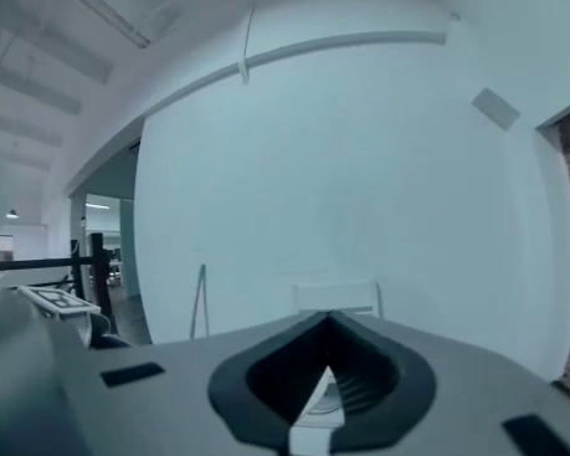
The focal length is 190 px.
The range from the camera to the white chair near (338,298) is 29 in.
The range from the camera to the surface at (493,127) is 19 in.
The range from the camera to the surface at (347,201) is 30 in.
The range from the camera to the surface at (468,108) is 21 in.
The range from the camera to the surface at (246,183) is 37 in.
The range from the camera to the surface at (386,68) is 27 in.
